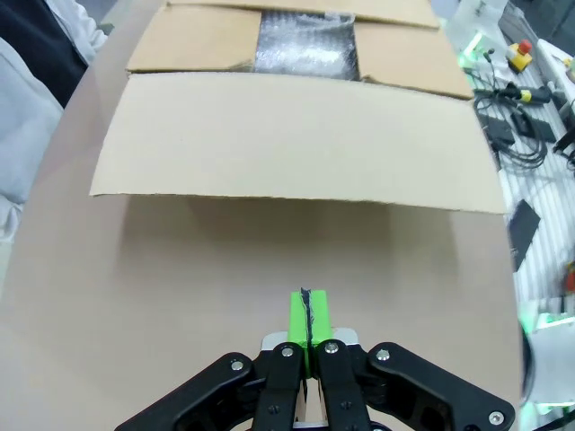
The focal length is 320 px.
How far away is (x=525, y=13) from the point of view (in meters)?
2.257

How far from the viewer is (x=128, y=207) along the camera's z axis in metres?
0.310

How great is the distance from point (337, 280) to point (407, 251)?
0.281 ft

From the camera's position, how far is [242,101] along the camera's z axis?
25.1 cm

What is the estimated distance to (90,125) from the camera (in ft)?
1.115

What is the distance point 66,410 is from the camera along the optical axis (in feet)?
0.739

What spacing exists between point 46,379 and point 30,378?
2.2cm

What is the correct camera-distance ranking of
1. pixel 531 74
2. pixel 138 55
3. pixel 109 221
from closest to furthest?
pixel 138 55 → pixel 109 221 → pixel 531 74

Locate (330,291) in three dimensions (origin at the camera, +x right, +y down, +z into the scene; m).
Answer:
(0.036, 0.059, 0.307)

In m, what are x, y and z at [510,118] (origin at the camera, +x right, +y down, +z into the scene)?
(0.524, -0.268, 0.624)

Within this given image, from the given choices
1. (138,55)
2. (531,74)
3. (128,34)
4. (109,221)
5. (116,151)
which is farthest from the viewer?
(531,74)

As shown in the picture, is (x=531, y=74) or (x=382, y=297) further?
(x=531, y=74)

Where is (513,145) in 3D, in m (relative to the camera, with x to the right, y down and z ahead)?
(0.494, -0.191, 0.591)

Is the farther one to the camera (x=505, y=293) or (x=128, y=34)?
(x=128, y=34)

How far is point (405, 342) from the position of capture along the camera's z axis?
29.5 cm

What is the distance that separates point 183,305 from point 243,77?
0.701ft

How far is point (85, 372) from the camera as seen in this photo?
245mm

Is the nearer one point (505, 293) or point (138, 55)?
point (138, 55)

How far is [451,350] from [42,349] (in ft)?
1.388

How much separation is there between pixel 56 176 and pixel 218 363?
13.67 inches

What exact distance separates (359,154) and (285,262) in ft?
0.418

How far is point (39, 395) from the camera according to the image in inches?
8.82

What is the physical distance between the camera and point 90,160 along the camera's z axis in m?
0.323
